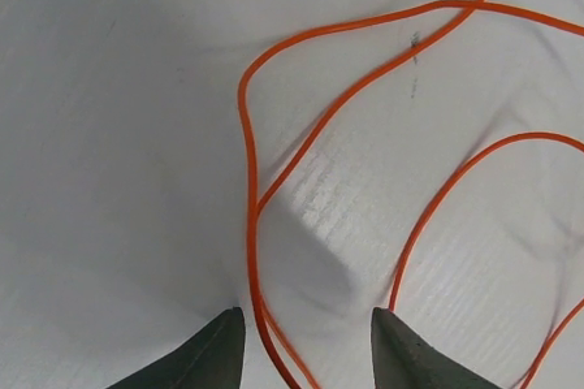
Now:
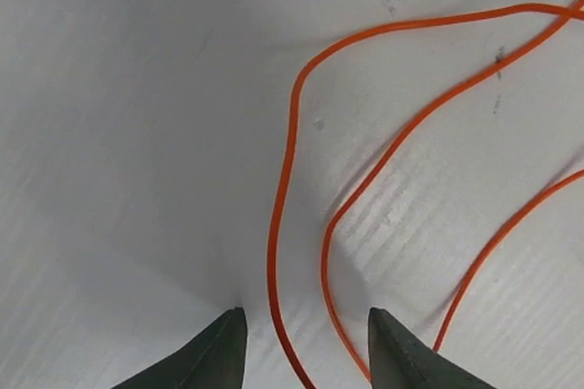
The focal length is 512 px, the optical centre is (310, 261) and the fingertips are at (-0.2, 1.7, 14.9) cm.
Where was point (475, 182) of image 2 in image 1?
[396, 164]
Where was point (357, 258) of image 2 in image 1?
[285, 246]
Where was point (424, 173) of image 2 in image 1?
[347, 156]
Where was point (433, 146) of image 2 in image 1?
[355, 130]
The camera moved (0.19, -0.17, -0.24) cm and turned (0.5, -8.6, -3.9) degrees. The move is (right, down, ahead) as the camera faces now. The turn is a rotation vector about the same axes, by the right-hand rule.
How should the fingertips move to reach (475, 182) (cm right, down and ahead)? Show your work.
Same point in image 1: (396, 164)
Lens distortion: small
Corrected for the turn = (396, 164) rotated by (-0.5, 8.6, 3.9) degrees = (484, 174)
Parallax in x = 484 − 475 = 9 px, too small to triangulate
Depth by eye ≈ 14.7 cm
Right of the camera = (x − centre x) × depth / focal length = (475 − 310) × 14.7 / 512 = 4.7 cm
Down from the camera = (y − centre y) × depth / focal length = (182 − 261) × 14.7 / 512 = -2.3 cm
From the fingertips = (right, down, depth) − fingertips = (4.7, -2.3, 14.7) − (-0.2, 1.7, 14.9) = (4.9, -4.0, -0.2) cm
Between the fingers? no
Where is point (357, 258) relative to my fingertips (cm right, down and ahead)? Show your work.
Same point in image 1: (285, 246)
Lens distortion: small
Corrected for the turn = (285, 246) rotated by (-0.5, 8.6, 3.9) degrees = (363, 251)
Parallax in y = 251 − 258 = -7 px, too small to triangulate
Depth by eye ≈ 15.0 cm
Right of the camera = (x − centre x) × depth / focal length = (357 − 310) × 15.0 / 512 = 1.4 cm
Down from the camera = (y − centre y) × depth / focal length = (258 − 261) × 15.0 / 512 = -0.1 cm
From the fingertips = (right, down, depth) − fingertips = (1.4, -0.1, 15.0) − (-0.2, 1.7, 14.9) = (1.6, -1.8, 0.1) cm
Between the fingers? maybe
